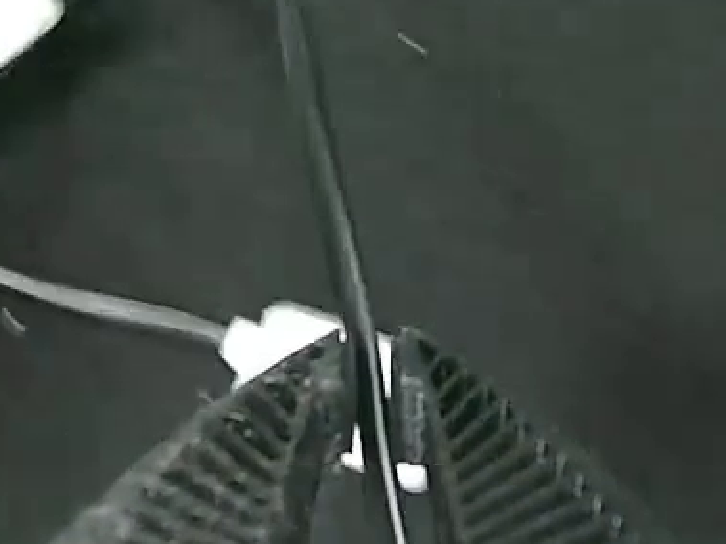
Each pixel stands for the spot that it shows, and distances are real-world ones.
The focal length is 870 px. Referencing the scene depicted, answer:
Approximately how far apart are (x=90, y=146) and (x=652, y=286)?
152 millimetres

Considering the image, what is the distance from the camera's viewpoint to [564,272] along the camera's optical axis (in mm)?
231

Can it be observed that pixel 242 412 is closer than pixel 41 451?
Yes

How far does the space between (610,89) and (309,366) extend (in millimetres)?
141

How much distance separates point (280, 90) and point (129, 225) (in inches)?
2.03

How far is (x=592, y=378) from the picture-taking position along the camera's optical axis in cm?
23.4

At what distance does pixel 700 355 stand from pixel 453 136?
0.298 feet

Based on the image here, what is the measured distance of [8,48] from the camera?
21.6 cm

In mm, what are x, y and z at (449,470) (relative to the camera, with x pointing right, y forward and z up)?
(10, 102, -23)

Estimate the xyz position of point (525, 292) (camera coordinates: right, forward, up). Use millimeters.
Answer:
(44, 232, -5)

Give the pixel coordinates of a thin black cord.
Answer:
(326, 194)

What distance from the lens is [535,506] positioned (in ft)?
0.31

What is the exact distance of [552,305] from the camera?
0.23m

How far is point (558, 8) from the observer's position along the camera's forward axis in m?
0.22

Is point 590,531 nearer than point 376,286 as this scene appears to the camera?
Yes

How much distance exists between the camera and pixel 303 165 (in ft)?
0.74

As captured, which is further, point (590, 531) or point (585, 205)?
point (585, 205)

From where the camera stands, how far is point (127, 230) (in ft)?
0.74
